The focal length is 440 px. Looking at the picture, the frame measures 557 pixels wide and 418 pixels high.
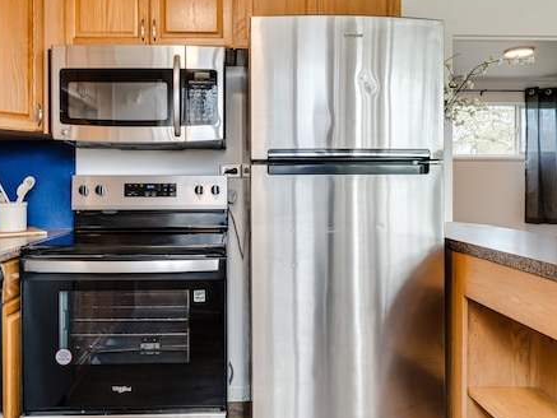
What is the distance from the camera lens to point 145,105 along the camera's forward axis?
187 cm

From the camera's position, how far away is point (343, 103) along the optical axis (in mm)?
1575

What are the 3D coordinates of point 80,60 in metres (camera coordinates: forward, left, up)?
(1.84, 0.85, 0.64)

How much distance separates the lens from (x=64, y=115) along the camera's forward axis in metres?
1.85

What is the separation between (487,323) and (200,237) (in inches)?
46.2

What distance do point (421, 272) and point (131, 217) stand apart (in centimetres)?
136

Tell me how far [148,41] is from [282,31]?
0.74m

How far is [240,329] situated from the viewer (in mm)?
2315

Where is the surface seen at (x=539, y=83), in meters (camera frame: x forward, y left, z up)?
(5.37, -3.08, 1.49)

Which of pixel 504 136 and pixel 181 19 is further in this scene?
pixel 504 136

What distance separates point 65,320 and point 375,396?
1146 millimetres

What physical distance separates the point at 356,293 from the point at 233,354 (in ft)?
3.26

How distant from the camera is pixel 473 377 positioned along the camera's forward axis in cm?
154

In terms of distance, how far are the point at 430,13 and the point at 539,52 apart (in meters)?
2.43

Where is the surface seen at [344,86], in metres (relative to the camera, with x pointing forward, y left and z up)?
(1.57, -0.23, 0.44)

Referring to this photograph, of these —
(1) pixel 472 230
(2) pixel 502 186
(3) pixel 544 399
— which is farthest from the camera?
(2) pixel 502 186

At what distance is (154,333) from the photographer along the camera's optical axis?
5.26 feet

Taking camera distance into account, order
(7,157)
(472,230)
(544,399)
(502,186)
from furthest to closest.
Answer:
(502,186), (7,157), (472,230), (544,399)

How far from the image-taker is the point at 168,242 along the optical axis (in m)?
1.79

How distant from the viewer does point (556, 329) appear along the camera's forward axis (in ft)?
3.51

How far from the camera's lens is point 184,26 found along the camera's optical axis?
197 cm

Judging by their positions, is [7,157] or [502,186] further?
[502,186]

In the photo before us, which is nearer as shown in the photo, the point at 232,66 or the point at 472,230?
the point at 472,230
